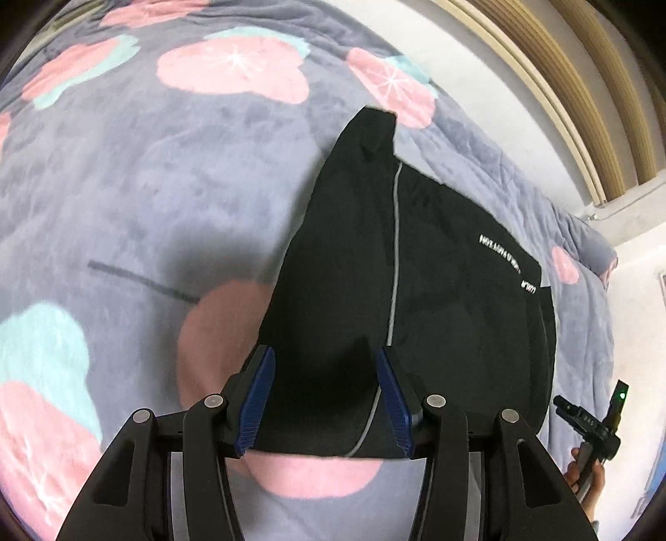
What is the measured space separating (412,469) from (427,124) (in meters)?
0.551

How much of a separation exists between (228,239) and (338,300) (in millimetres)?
106

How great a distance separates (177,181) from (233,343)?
0.143m

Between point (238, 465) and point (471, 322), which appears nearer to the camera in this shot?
point (238, 465)

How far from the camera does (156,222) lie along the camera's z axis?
0.166 metres

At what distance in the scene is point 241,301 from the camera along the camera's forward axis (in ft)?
0.619

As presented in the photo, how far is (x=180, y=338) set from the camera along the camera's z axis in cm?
15.9

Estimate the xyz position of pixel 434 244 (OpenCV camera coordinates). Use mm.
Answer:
(95, -35, 218)

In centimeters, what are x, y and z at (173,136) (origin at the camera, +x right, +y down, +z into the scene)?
(-14.5, -13.7, 17.9)

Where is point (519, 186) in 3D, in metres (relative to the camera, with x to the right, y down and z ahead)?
(0.518, -0.265, 0.524)

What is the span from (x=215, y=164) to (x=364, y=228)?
0.472 feet

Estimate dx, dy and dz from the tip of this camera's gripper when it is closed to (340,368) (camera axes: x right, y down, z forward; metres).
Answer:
(0.007, 0.012, 0.006)

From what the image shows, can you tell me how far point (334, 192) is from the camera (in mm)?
181

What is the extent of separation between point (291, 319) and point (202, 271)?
0.291 ft

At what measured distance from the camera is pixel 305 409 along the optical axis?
0.127 meters

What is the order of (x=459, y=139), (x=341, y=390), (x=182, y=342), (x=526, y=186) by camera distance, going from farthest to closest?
(x=526, y=186) → (x=459, y=139) → (x=182, y=342) → (x=341, y=390)

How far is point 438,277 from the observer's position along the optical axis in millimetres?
206

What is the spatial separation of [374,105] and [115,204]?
383mm

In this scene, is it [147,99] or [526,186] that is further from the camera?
[526,186]

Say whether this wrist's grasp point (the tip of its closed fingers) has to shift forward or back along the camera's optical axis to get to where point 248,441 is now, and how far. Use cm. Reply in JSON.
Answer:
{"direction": "back", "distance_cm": 6.2}

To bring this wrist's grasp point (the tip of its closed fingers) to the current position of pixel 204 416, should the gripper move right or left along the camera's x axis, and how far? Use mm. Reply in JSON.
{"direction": "left", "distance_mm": 38}

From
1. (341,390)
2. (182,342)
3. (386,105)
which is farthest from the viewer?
(386,105)

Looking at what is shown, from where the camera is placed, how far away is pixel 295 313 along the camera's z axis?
0.465 ft

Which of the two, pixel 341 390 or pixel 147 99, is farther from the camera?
pixel 147 99

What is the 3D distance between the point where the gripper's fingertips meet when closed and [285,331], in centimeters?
2.6

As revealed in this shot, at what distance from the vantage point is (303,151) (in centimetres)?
24.7

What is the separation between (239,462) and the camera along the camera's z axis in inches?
5.76
